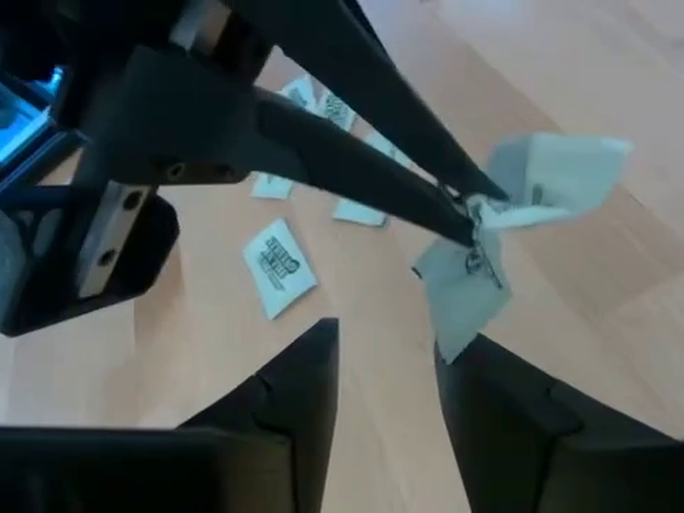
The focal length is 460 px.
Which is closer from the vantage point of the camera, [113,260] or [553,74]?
[113,260]

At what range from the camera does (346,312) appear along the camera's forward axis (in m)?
0.236

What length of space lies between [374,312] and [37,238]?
152 millimetres

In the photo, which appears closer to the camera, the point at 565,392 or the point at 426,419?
the point at 565,392

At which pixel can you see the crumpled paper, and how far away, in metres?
[499,214], 0.092 metres

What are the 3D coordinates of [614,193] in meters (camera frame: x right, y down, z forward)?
(0.116, -0.027, 0.197)

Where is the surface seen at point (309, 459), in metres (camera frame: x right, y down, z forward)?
(-0.005, 0.032, 0.073)

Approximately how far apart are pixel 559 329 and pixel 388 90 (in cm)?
13.5

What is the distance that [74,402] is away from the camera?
1.018 feet

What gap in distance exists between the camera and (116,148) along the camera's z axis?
3.89 inches

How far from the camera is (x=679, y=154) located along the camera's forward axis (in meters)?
0.192

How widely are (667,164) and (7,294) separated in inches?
9.31

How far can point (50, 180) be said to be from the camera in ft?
1.634

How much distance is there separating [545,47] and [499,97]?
0.037 metres

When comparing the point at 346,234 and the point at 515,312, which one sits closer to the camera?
the point at 515,312

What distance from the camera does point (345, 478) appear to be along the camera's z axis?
198 millimetres

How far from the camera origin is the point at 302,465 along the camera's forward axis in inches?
2.66

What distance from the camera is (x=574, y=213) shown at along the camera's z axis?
0.280 feet
